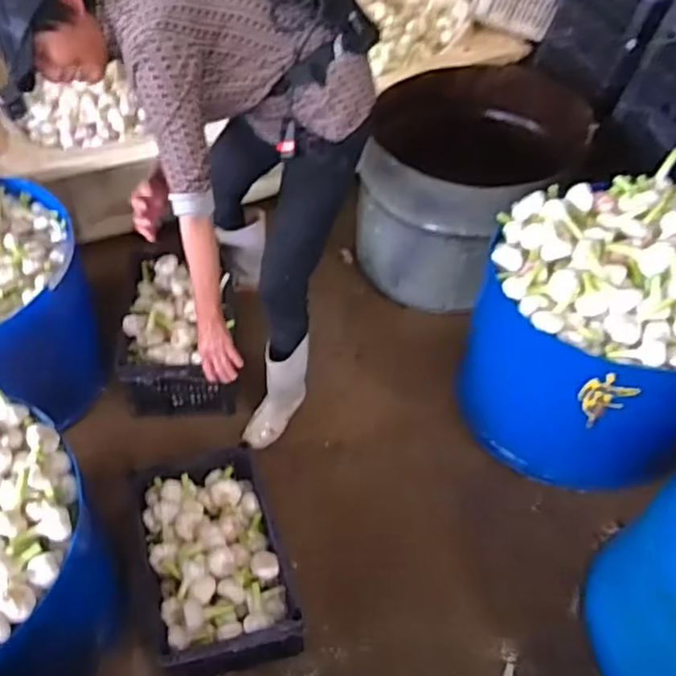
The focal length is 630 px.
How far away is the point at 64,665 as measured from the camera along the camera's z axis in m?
1.085

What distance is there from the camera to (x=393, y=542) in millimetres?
1654

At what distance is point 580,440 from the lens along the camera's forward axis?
154.5 cm

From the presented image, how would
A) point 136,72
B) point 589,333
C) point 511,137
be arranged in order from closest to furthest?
1. point 136,72
2. point 589,333
3. point 511,137

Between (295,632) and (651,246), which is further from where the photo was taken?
(651,246)

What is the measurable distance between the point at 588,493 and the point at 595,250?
23.23 inches

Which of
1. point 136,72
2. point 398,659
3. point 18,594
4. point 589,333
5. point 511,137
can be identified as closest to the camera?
point 18,594

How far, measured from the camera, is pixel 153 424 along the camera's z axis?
1.694 metres

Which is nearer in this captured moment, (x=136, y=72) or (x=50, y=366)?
(x=136, y=72)

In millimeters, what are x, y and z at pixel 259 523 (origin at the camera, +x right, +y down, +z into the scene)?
(-177, 414, 1345)

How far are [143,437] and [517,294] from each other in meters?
1.004

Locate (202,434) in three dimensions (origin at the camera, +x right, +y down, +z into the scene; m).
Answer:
(-0.384, 0.275, 1.710)

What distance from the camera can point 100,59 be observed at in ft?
3.763

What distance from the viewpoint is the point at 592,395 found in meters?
1.441

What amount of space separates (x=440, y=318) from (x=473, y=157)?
0.526 m

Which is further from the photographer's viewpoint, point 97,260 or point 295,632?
point 97,260

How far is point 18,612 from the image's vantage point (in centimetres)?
87.5

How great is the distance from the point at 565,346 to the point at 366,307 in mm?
908

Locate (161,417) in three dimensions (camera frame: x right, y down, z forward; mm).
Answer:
(-496, 227, 1698)

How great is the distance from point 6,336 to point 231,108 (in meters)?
0.700

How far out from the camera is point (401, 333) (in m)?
2.202

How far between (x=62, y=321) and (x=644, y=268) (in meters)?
1.290

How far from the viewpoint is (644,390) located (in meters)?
1.395
